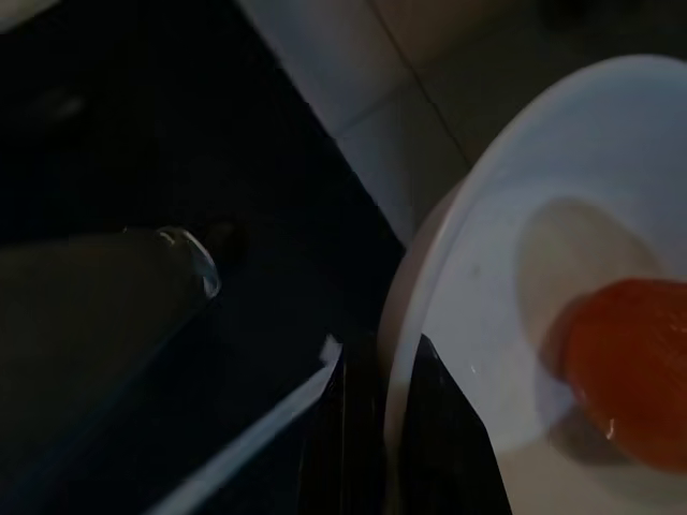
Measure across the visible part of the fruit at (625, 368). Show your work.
True span ≈ 4.8 cm
Edge pixels: (625, 280), (625, 451)
Span in pixels = 451 - 280 = 171 px
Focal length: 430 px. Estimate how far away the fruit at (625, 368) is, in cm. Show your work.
Depth = focal length × true span / span in pixels = 430 × 4.8 / 171 = 12.1 cm
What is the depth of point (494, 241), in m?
0.129
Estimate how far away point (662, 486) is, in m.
0.134
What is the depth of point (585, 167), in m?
0.129
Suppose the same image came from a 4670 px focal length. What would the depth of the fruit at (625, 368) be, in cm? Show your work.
Depth = focal length × true span / span in pixels = 4670 × 4.8 / 171 = 131.1 cm
